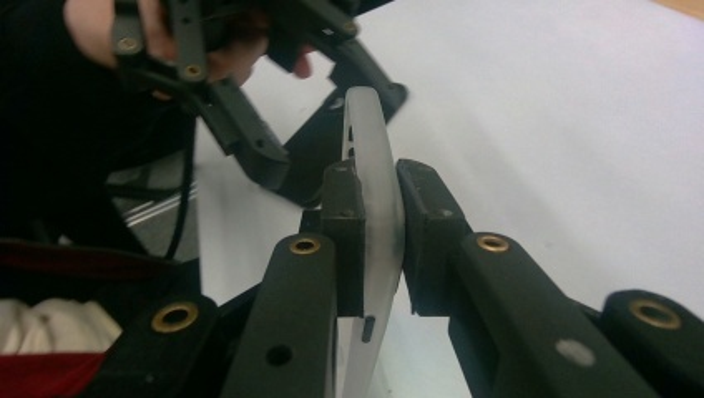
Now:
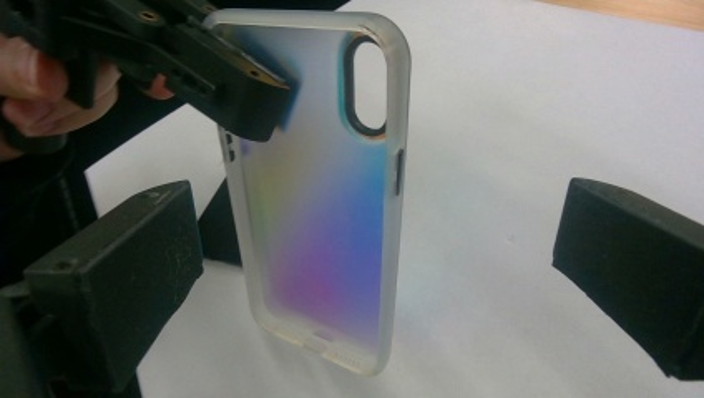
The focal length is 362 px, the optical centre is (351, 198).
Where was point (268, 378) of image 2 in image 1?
hidden
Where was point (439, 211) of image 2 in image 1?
[487, 202]
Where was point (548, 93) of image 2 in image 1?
[639, 112]
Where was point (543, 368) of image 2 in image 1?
hidden
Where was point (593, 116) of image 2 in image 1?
[680, 147]
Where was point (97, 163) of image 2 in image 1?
hidden
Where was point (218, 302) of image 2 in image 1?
[274, 230]
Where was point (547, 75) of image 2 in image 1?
[645, 92]
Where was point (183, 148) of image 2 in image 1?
[272, 89]
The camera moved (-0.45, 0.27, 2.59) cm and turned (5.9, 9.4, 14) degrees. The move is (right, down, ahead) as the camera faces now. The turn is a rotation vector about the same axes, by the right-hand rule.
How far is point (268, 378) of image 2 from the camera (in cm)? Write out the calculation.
In image 1: hidden, so can't triangulate
Depth ≈ 21.7 cm
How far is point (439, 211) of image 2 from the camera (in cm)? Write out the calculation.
In image 1: (487, 202)
Lens distortion: small
Corrected for the turn = (487, 202) rotated by (-5.9, -9.4, -14) degrees = (425, 213)
Disparity in x = 425 - 439 = -14 px
Pixels from centre = 425 - 351 = 74 px
Depth = (focal length · move right - pixels from centre · move ahead) / disparity = (362 · (-0.45) - 74 · 2.59) / (-14) = (-162.9 - 191.66) / (-14) = -354.56 / (-14) = 25.3 cm
